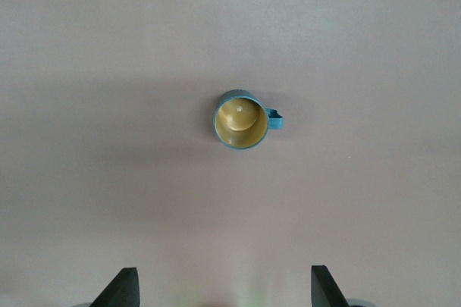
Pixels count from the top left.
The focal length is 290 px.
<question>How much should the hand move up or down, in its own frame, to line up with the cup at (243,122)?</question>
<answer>3.7 inches up</answer>
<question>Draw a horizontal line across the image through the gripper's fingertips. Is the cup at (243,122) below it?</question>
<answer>no</answer>
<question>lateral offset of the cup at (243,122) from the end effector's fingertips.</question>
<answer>0.5 inches right</answer>
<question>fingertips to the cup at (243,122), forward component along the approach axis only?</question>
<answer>approximately 14.9 inches</answer>
